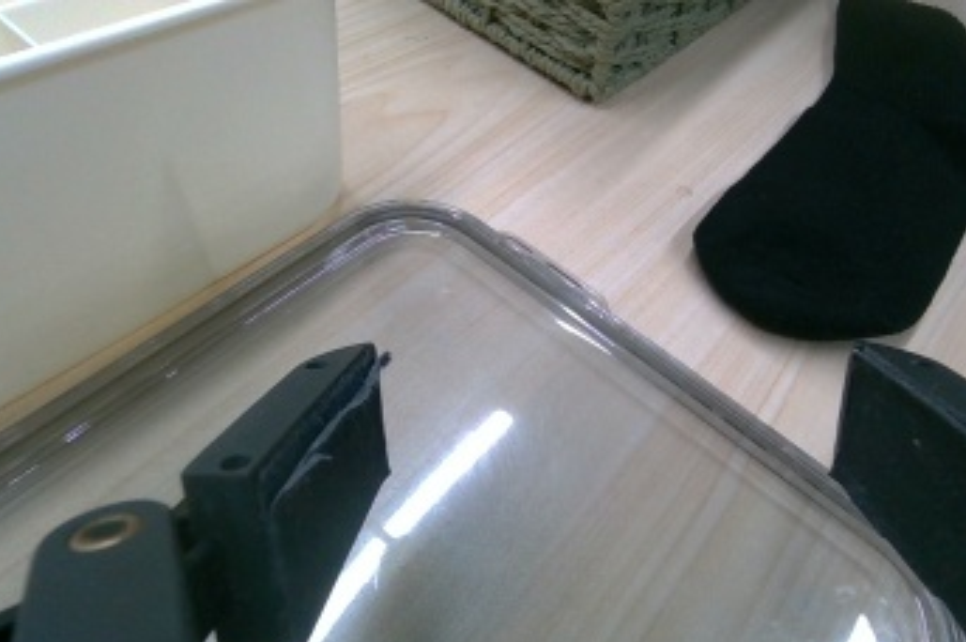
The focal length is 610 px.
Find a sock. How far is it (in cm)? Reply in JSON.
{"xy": [826, 237], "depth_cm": 21.6}
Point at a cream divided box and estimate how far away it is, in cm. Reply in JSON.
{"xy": [147, 108], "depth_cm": 11.7}
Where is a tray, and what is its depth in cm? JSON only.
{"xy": [606, 533], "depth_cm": 14.9}
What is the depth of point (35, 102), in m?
0.101
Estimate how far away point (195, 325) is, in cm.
15.8
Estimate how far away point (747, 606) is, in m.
0.145
